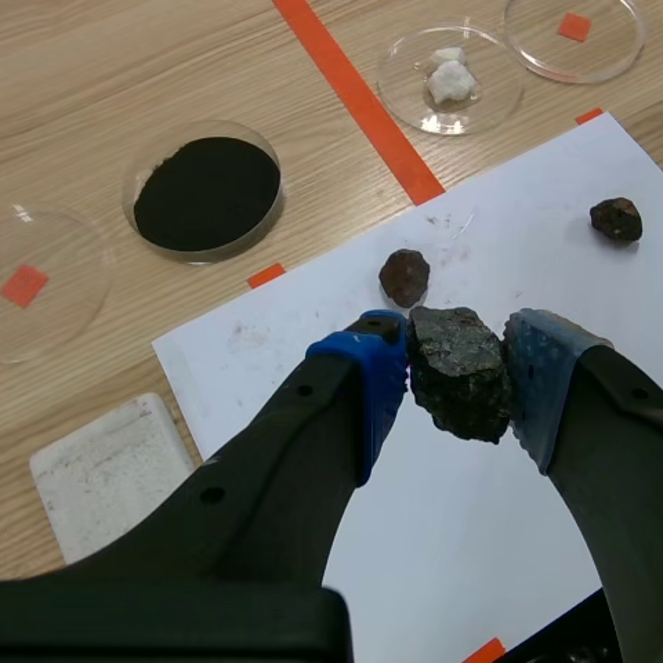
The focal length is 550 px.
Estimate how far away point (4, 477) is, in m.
0.250
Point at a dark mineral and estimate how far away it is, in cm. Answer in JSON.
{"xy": [462, 386], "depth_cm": 12.2}
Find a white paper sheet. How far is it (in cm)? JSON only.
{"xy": [462, 551], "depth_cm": 23.8}
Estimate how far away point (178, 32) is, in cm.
35.2
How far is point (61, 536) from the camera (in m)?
0.227
